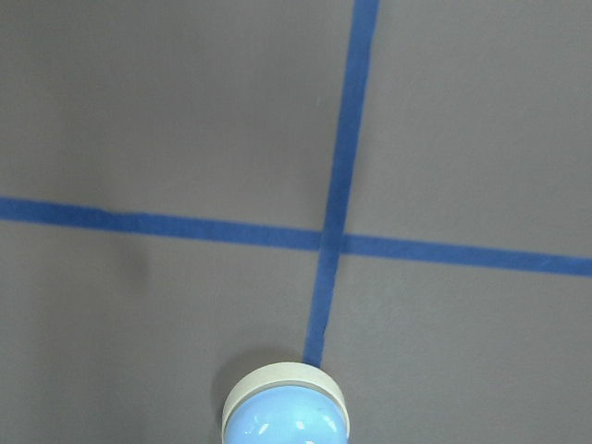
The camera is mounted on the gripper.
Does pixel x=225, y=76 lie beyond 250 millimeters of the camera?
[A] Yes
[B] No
[B] No
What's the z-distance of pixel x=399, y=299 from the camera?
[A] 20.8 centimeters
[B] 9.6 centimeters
[A] 20.8 centimeters
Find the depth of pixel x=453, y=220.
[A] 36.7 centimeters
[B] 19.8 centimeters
[B] 19.8 centimeters
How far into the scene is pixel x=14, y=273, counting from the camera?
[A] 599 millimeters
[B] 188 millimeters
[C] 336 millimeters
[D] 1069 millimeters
[B] 188 millimeters
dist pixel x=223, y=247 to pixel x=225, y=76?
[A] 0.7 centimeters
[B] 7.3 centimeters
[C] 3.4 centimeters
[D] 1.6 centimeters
[B] 7.3 centimeters
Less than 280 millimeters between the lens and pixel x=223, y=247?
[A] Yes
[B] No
[A] Yes
